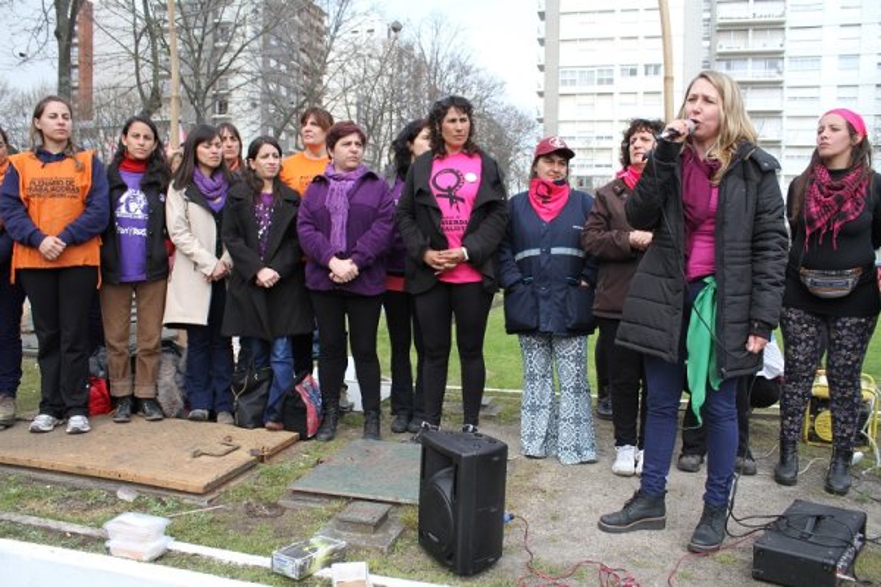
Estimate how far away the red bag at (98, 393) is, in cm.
547.3
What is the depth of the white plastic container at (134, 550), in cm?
328.5
